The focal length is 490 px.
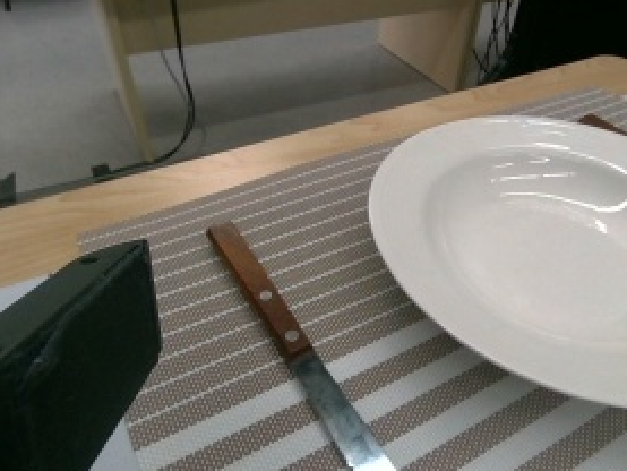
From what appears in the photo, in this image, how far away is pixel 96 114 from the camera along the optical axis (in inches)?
74.22

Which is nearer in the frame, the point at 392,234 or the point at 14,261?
the point at 392,234

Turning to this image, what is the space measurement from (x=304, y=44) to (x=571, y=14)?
1415mm

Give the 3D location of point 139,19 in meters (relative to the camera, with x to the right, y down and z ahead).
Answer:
(-0.445, -0.554, 1.303)

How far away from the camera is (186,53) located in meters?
2.349

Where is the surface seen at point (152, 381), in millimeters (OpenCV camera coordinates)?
(-71, 65, 221)

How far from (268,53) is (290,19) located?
0.863 meters

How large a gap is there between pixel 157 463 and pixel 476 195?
8.78 inches

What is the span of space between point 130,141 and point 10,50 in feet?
3.508

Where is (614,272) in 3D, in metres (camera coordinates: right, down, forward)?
(0.167, 0.021, 0.261)

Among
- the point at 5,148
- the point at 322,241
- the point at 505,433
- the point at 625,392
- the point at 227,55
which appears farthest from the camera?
the point at 227,55

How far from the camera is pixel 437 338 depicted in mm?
236

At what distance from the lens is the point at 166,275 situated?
0.270m

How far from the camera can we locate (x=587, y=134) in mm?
312

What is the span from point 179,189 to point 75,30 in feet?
8.475

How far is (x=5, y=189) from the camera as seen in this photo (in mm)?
1553

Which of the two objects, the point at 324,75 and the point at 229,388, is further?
the point at 324,75

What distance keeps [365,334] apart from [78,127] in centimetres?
184.5

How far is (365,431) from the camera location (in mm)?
199

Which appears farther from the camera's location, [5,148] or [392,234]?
[5,148]

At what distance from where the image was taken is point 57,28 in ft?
8.273

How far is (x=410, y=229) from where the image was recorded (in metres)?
0.249

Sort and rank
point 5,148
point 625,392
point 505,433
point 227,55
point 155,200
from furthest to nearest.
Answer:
point 227,55 → point 5,148 → point 155,200 → point 505,433 → point 625,392
